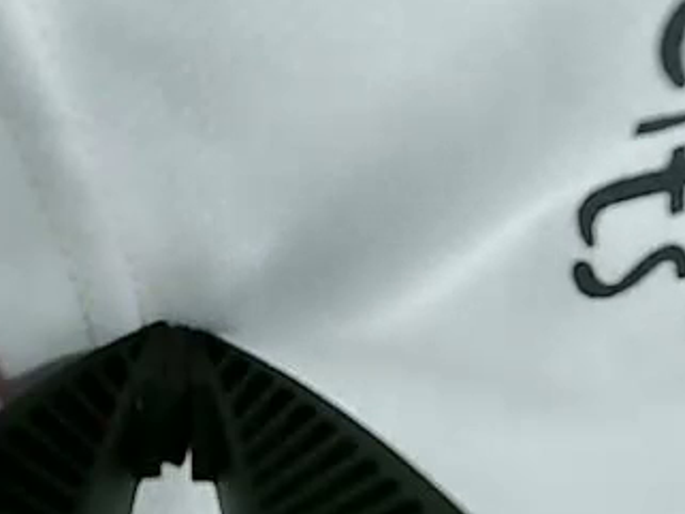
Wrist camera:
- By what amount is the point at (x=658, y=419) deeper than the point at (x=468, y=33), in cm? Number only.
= 5.7
